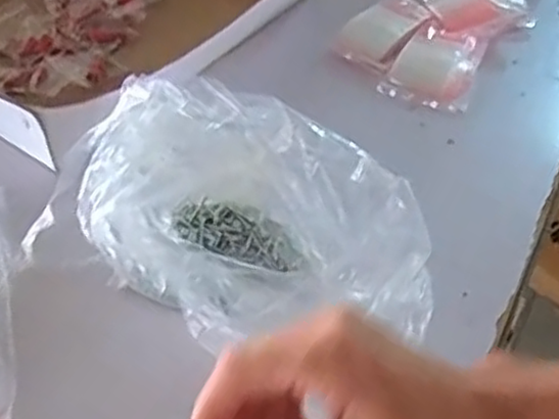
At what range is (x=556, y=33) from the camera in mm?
688

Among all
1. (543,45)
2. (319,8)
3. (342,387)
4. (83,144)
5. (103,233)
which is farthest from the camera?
(319,8)

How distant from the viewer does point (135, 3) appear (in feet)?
2.421

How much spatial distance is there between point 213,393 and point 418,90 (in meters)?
0.404

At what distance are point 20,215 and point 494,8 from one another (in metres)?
0.452

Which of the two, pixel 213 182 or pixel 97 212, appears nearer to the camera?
pixel 97 212

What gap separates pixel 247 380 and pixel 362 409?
4.9cm

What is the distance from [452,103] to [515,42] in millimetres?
130

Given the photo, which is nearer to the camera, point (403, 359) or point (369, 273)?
point (403, 359)

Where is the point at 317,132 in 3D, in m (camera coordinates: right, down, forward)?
(0.026, -0.053, 0.501)

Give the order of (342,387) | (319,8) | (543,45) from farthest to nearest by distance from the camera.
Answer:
1. (319,8)
2. (543,45)
3. (342,387)

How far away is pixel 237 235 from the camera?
53.1cm

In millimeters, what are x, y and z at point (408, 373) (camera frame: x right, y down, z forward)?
(56, 71, 320)

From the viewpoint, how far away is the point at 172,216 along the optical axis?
1.725 ft

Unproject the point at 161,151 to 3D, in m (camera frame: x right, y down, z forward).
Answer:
(-0.084, -0.041, 0.529)

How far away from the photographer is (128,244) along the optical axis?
45.2 cm

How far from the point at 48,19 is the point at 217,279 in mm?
421

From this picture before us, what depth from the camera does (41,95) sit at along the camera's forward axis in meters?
0.656

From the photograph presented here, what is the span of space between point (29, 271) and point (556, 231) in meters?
0.839

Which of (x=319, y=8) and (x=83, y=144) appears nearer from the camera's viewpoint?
(x=83, y=144)

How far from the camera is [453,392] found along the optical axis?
1.042 ft

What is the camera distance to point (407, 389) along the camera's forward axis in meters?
0.310

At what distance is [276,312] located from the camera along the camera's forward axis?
46.1cm
